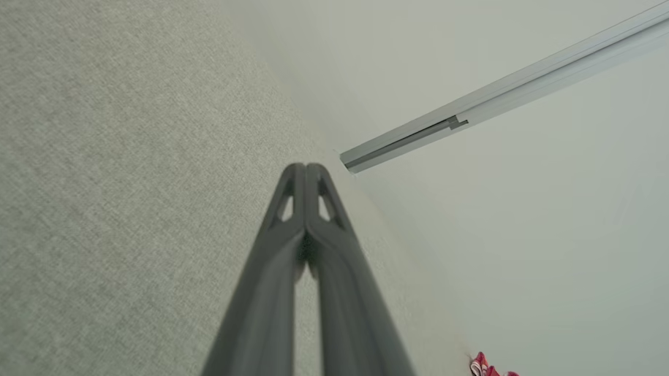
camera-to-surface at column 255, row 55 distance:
35.3 cm
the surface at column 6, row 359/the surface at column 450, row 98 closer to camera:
the surface at column 6, row 359
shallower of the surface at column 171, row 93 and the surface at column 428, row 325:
the surface at column 171, row 93
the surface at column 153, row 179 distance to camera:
19.5 cm
